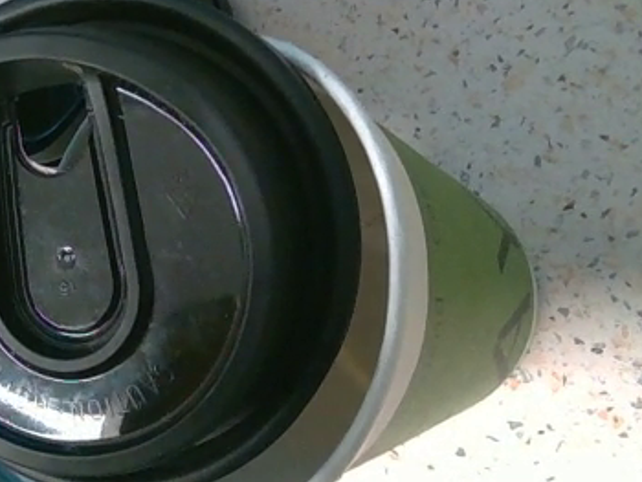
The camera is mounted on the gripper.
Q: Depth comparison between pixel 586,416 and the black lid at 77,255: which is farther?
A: pixel 586,416
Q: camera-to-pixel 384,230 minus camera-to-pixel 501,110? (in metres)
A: -0.104m
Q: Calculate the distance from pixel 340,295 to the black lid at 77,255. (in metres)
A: 0.043m
